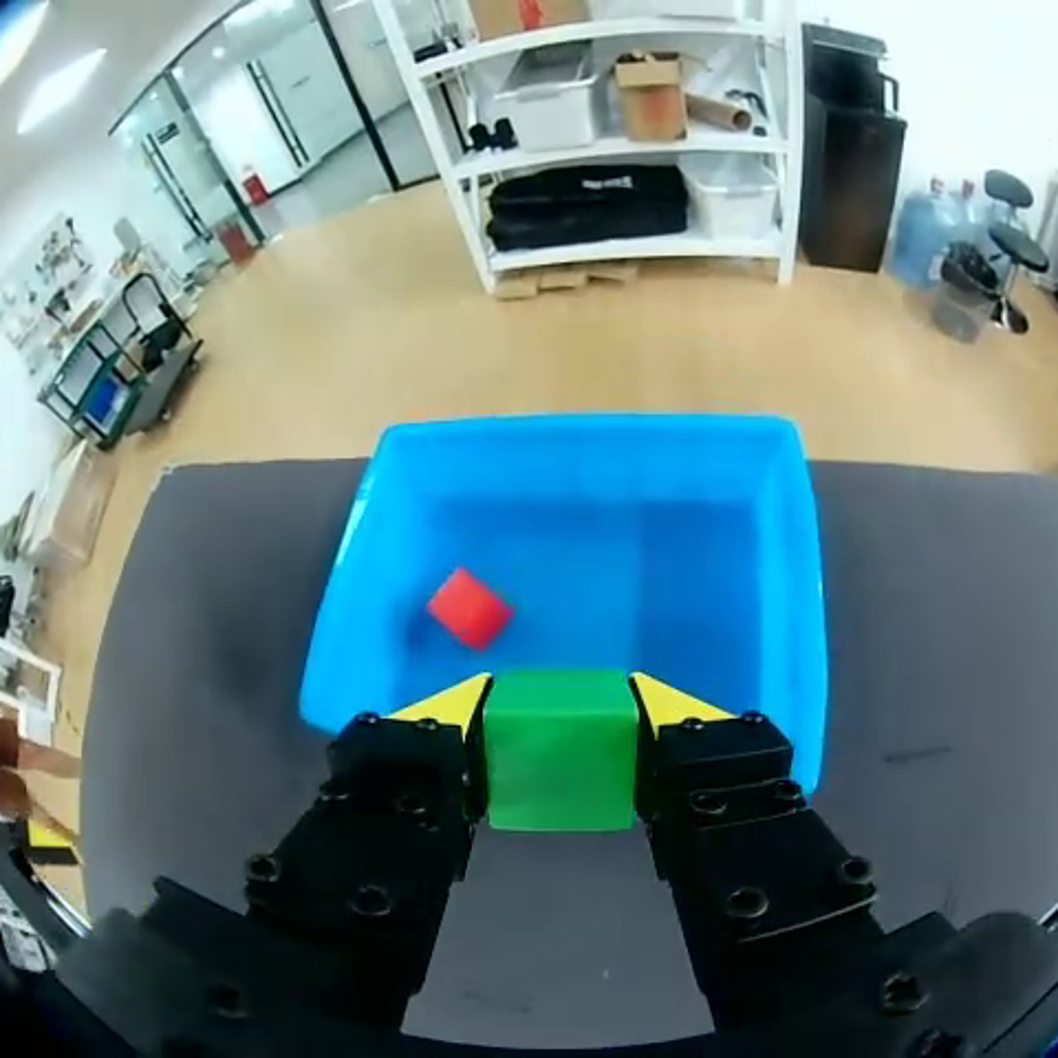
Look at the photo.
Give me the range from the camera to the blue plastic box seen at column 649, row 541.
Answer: 26.4 cm.
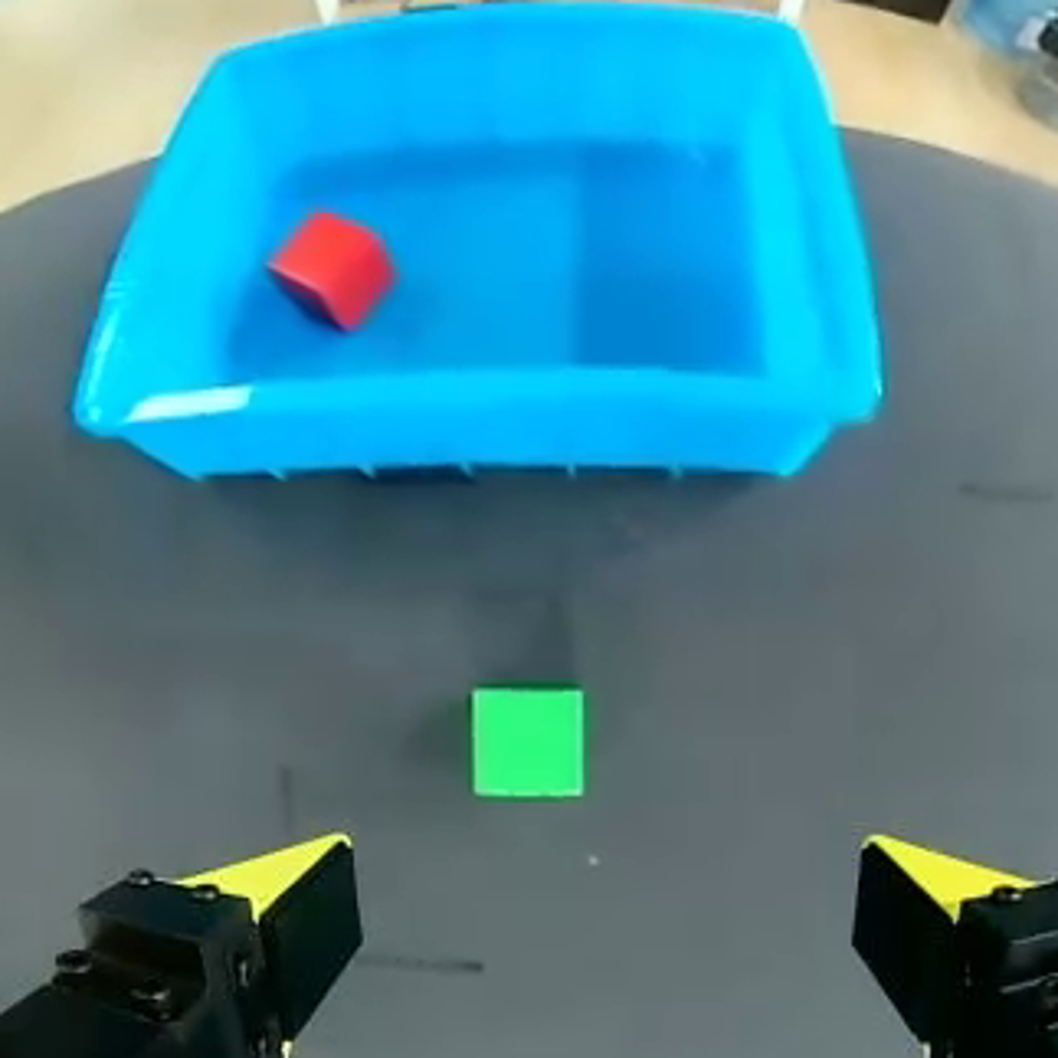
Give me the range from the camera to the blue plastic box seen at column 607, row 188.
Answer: 24.0 cm.
